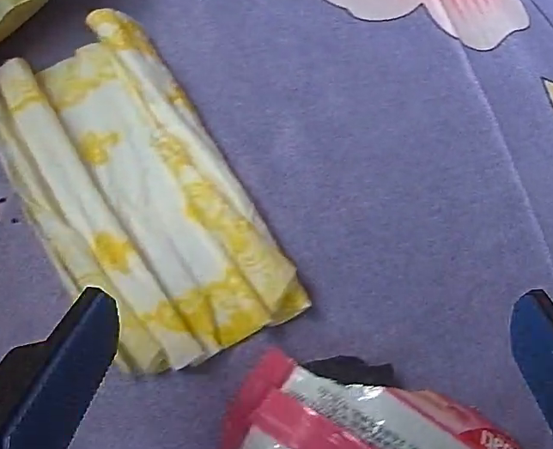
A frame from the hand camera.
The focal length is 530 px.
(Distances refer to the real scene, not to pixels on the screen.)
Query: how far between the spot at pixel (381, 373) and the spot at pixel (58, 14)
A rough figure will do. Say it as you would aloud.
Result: nineteen centimetres
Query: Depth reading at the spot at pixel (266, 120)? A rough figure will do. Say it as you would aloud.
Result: twenty centimetres
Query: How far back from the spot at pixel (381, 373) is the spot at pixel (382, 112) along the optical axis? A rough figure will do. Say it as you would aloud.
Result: five centimetres
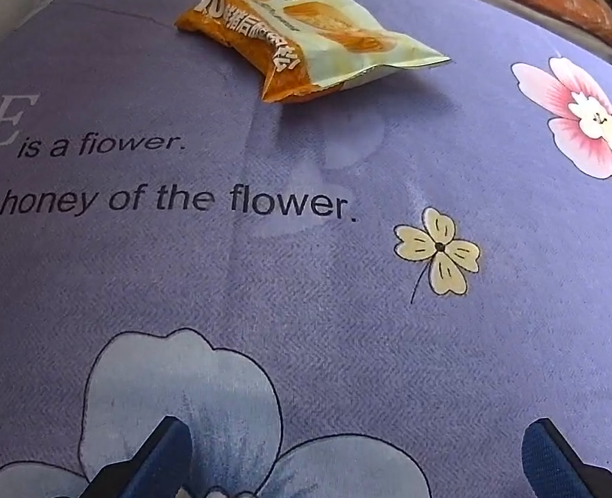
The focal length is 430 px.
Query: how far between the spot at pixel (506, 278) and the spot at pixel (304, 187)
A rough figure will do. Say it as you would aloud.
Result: ten centimetres
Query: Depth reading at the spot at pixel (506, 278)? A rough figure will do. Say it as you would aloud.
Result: seventeen centimetres
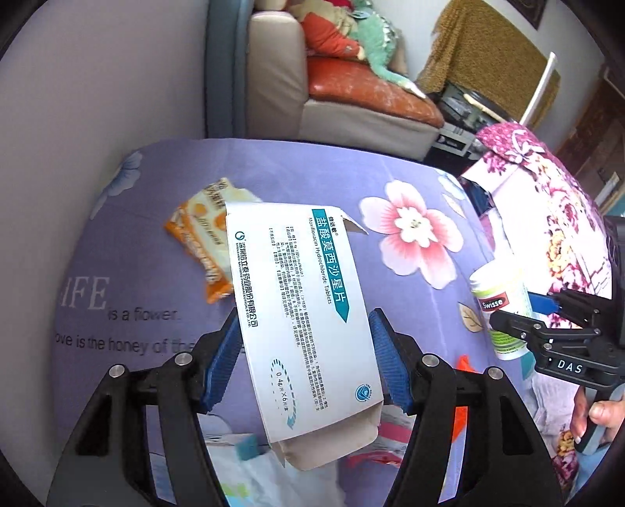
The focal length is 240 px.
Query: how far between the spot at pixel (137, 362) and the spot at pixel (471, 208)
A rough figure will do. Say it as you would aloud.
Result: fifty-two centimetres
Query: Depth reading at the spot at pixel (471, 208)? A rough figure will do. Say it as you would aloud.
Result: thirty-five centimetres
